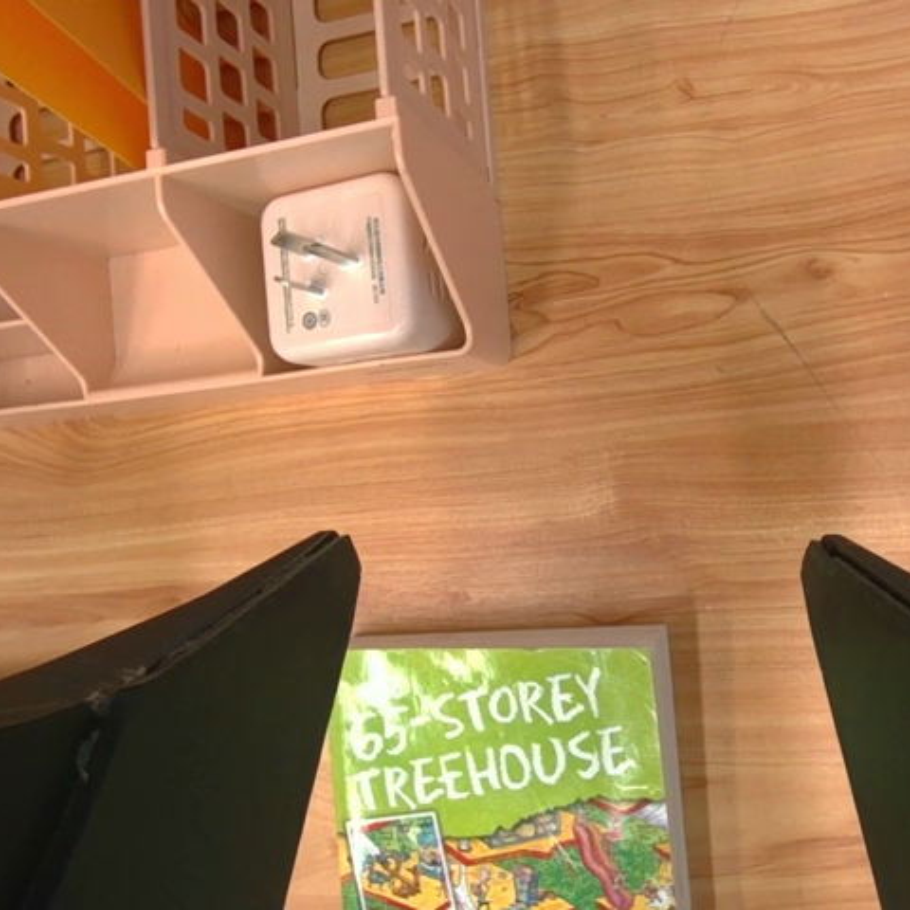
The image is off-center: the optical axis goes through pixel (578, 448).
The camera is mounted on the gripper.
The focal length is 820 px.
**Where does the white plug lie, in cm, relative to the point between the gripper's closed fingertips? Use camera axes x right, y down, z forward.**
[-6.9, -6.5, 11.5]

